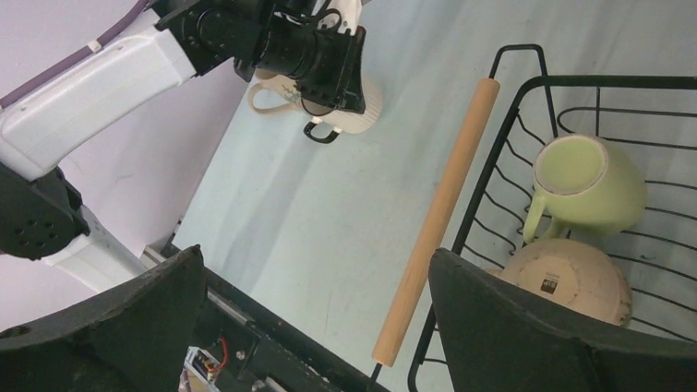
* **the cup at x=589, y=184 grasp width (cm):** 10
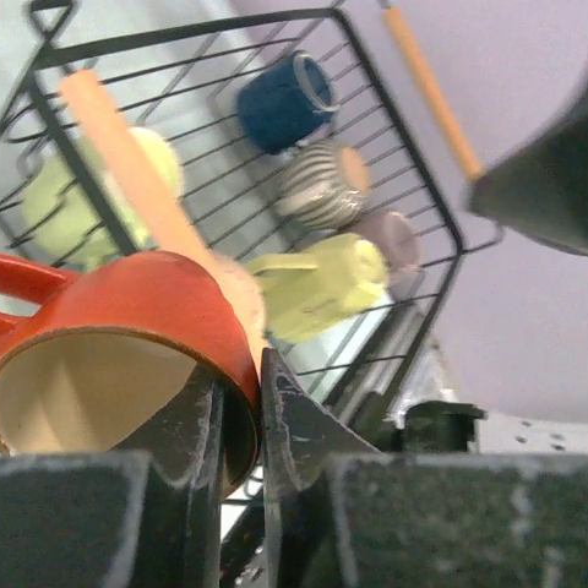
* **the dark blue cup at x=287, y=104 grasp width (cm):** 11
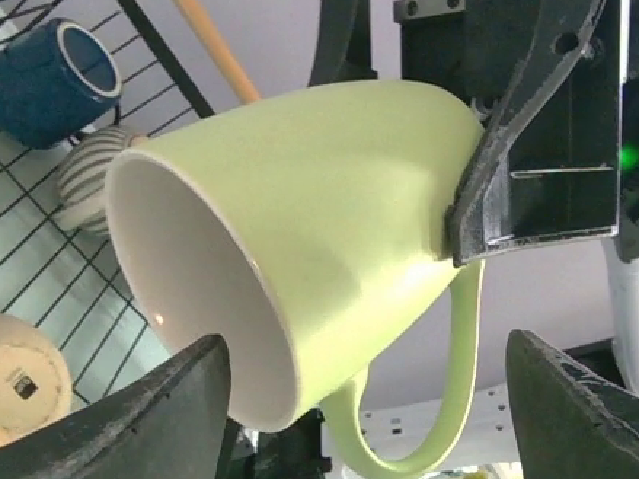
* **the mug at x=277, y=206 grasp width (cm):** 11
